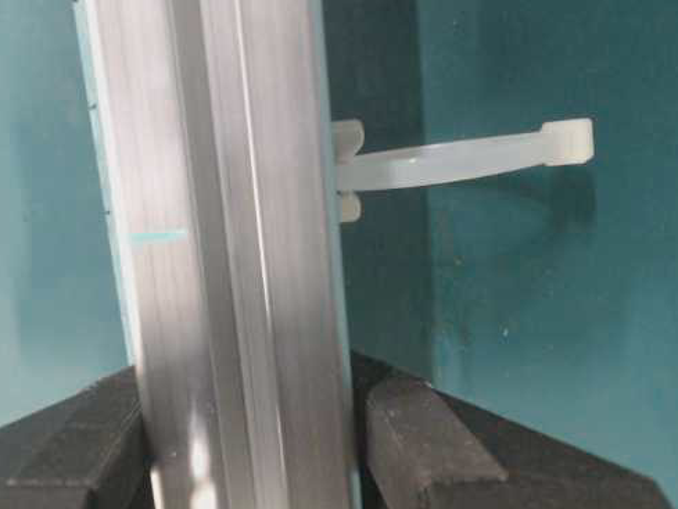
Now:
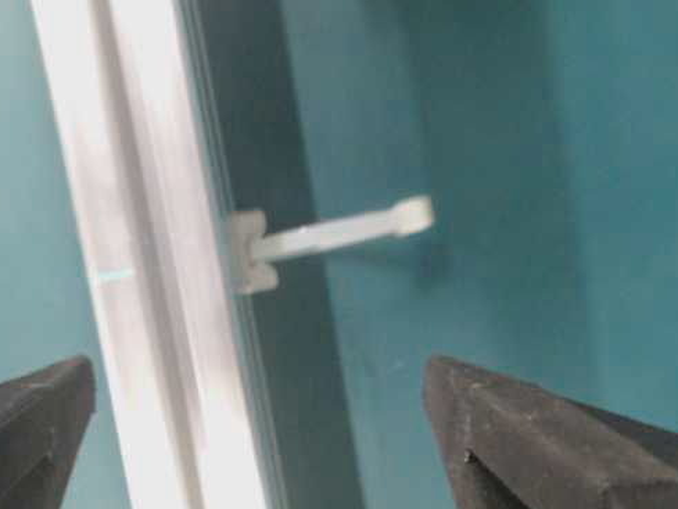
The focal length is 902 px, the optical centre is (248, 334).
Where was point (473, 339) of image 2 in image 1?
[610, 305]
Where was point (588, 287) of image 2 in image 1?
out of view
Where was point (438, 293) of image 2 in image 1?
[575, 242]
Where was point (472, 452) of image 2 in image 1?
on the gripper
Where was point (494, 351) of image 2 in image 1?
[634, 323]
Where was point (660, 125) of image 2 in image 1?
out of view
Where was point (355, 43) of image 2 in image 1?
out of view
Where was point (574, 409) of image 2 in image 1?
on the gripper
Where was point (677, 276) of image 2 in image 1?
out of view
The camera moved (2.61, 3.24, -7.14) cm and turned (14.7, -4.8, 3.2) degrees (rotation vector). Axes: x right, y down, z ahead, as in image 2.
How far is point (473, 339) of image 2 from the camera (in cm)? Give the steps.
Same point in image 1: (610, 305)
Lens distortion: small
Without the rotation = (610, 305) rotated by (-14.7, 4.8, -3.2) degrees = (715, 519)
Shift in x = 715 - 473 = 242 px
Pixels from centre = 715 - 248 = 467 px
Depth = (focal length × move right - pixels from centre × move ahead) / shift = (902 × 2.61 - 467 × (-7.14)) / 242 = (2354.22 - (-3334.38)) / 242 = 5688.6 / 242 = 23.5 cm
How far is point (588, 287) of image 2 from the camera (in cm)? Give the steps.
Same point in image 1: out of view, so can't triangulate
Depth by eye ≈ 23.1 cm
